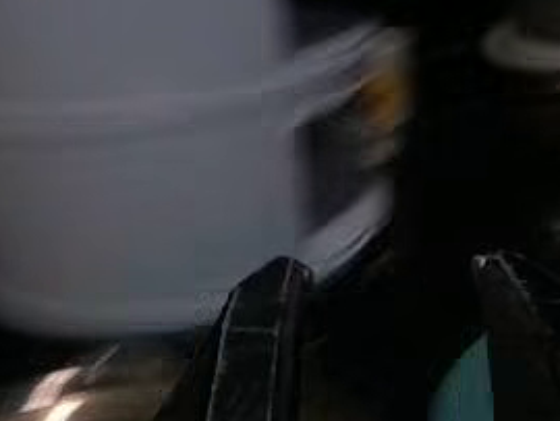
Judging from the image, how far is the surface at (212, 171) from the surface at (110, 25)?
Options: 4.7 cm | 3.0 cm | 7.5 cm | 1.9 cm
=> 7.5 cm
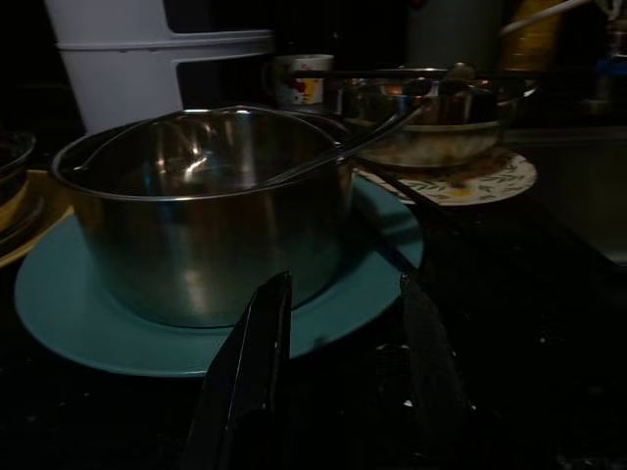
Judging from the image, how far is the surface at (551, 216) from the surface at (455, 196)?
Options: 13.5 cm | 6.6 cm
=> 6.6 cm
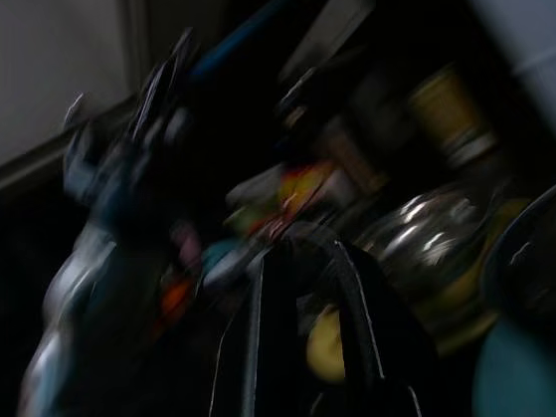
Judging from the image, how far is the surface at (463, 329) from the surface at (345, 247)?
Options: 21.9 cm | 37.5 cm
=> 21.9 cm
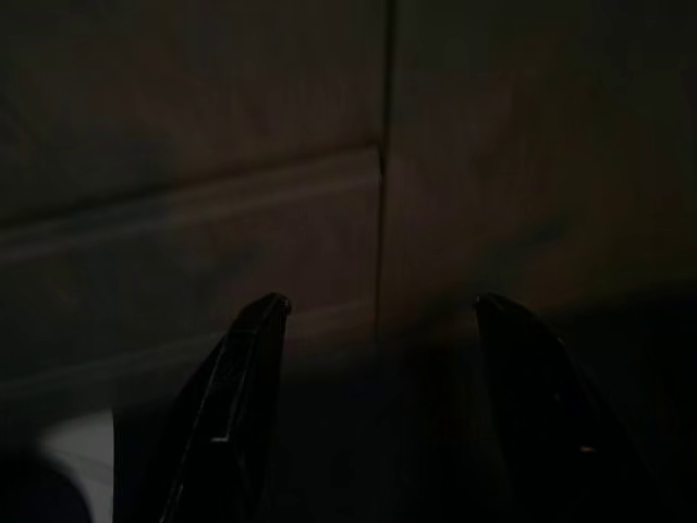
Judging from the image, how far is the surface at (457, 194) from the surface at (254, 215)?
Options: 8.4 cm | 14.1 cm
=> 14.1 cm
